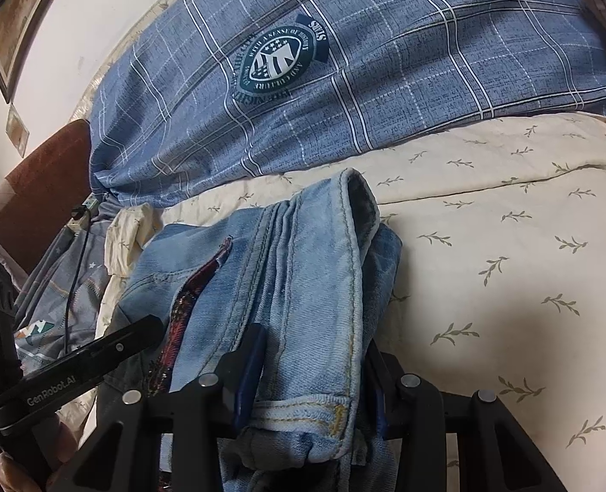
Q: Estimate the distance between the camera and the bunched waistband at pixel (301, 412). Report lengths in m. Roughly is fine. Format: JSON
A: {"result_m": 0.08}
Q: what depth is the spot at pixel (434, 288) at
Report lengths in m. Roughly is fine. Format: JSON
A: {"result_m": 0.15}
Q: what's the real distance the bunched waistband at pixel (301, 412) to the spot at pixel (174, 59)
Report lengths in m. Roughly is fine. Format: JSON
A: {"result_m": 0.52}
Q: How far into the scene is the spot at pixel (495, 353), counting from the camera, in m? Roughly is fine. Format: JSON
A: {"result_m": 0.10}
Q: Is the spot at pixel (85, 240) nearer to the camera than the spot at pixel (369, 62), or the other way round? Format: JSON
A: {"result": "spot at pixel (369, 62)"}
